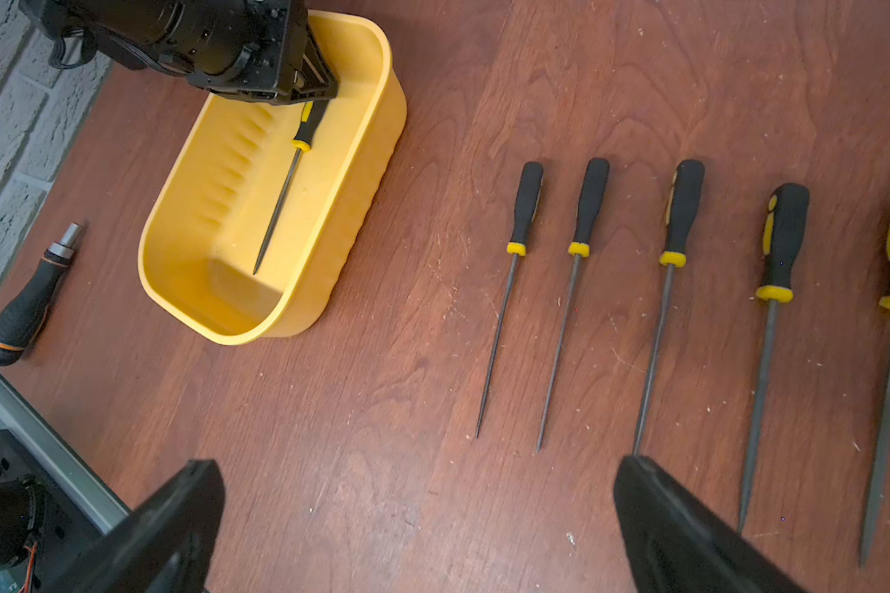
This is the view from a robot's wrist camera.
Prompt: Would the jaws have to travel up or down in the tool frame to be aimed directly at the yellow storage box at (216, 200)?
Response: down

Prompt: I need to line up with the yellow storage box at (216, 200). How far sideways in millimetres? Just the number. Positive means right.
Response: -192

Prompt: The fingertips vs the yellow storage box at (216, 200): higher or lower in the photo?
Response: lower

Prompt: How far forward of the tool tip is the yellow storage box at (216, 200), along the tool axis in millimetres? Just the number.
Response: 296

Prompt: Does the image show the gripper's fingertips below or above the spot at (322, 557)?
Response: above

